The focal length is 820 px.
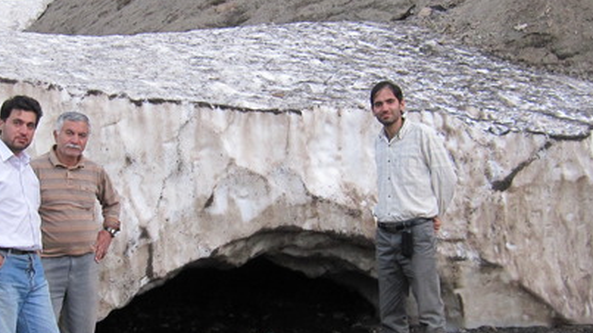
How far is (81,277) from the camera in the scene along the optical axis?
401 cm

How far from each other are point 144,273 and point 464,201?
203 centimetres

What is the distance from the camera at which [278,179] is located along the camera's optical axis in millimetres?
4955

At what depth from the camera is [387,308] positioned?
173 inches

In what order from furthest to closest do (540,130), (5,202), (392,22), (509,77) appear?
(392,22) > (509,77) > (540,130) > (5,202)

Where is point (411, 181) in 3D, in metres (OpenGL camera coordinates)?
(0.57, -0.08, -4.19)

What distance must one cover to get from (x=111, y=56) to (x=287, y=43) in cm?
163

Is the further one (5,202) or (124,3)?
(124,3)

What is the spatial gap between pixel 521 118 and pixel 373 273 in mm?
1472

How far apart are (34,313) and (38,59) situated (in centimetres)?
218

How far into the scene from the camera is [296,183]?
4.98 metres

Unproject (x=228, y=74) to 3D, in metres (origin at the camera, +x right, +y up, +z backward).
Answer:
(-0.47, 0.64, -5.74)

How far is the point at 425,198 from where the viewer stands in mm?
4190

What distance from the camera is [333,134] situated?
5.16 meters

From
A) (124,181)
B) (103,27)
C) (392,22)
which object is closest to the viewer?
(124,181)

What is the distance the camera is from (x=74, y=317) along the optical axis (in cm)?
406

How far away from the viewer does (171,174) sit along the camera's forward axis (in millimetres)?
4728

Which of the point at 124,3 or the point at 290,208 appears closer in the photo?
the point at 290,208

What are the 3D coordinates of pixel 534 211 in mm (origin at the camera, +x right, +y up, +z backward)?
(1496, -288, -5333)

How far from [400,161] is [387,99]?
318mm

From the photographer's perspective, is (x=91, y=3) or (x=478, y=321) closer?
(x=478, y=321)

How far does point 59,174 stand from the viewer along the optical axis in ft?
12.7

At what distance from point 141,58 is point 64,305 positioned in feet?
8.01
